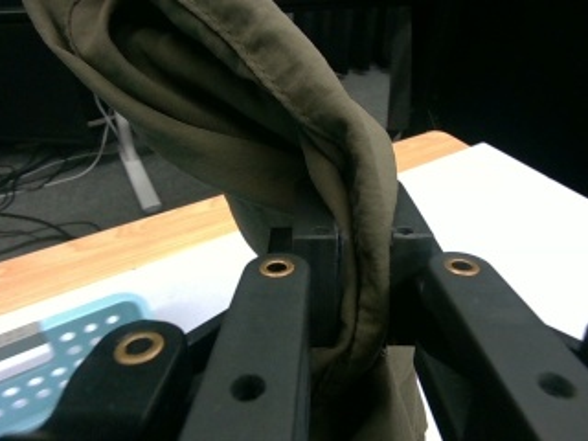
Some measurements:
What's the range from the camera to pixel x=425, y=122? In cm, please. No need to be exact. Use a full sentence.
Pixel x=425, y=122 has a depth from the camera of 166 centimeters.
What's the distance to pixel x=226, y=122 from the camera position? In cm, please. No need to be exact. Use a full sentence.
Pixel x=226, y=122 lies at roughly 11 centimeters from the camera.
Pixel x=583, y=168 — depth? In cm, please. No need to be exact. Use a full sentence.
In this image, the depth of pixel x=583, y=168 is roughly 102 centimeters.
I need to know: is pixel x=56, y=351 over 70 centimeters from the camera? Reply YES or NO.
NO
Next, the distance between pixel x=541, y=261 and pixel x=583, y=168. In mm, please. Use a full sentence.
Pixel x=541, y=261 and pixel x=583, y=168 are 746 millimeters apart.
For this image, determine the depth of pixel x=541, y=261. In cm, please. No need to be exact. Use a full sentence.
Pixel x=541, y=261 lies at roughly 48 centimeters from the camera.
